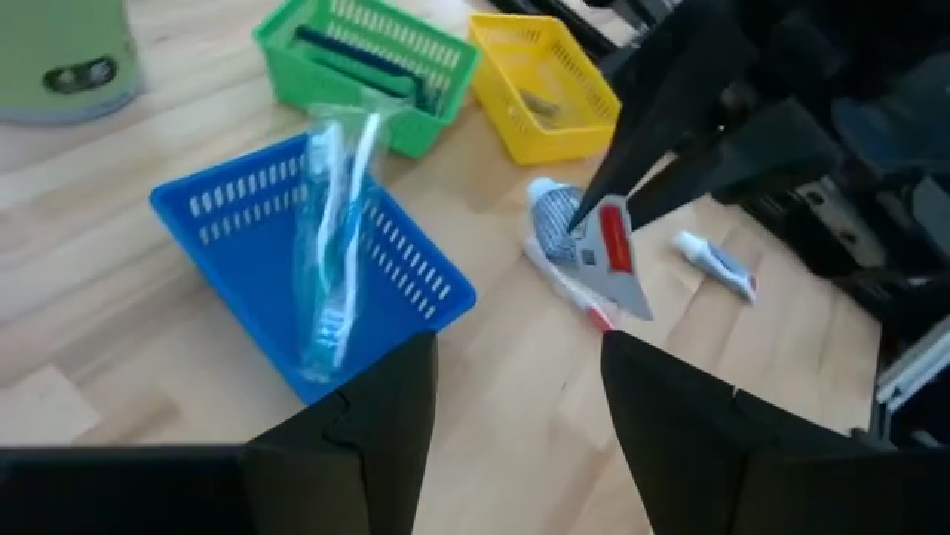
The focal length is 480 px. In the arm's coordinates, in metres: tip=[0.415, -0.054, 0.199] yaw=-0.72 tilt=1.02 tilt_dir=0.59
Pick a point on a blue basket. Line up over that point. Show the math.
Blue basket: at (226, 210)
Going straight down, the gripper lands at: (354, 504)
Gap right in the picture ≈ -0.107 m
Gap up in the picture ≈ 0.151 m
Picture right, in the arm's axes = (cos(yaw), sin(yaw)) = (cos(-0.72), sin(-0.72)) = (0.752, -0.659)
Picture up, in the arm's axes = (-sin(yaw), cos(yaw)) = (0.659, 0.752)
Move = gap right × picture right + gap up × picture up = -0.107 × (0.752, -0.659) + 0.151 × (0.659, 0.752) = (0.019, 0.184) m
New position = tip + move = (0.415, -0.054) + (0.019, 0.184) = (0.434, 0.130) m
Length of the move = √(0.019² + 0.184²) = 0.185 m
Lined up before moving (within 0.02 m)? 0.185 ≥ 0.02, so no
